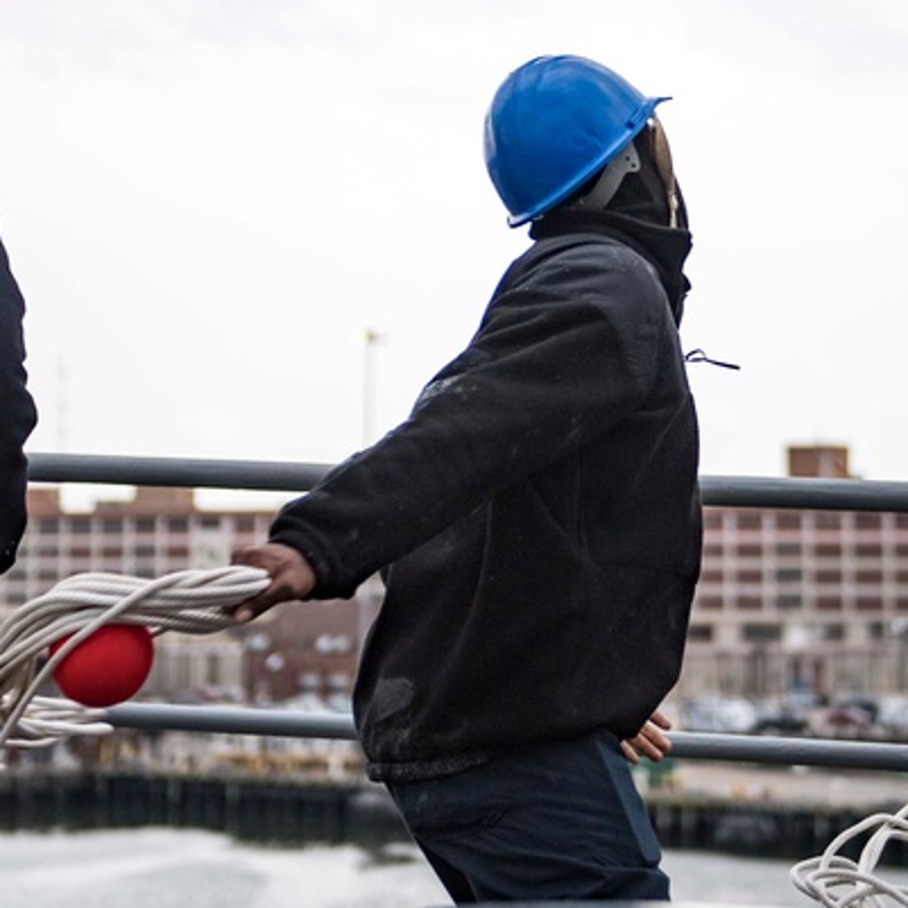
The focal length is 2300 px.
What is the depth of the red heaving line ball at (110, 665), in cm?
218.8
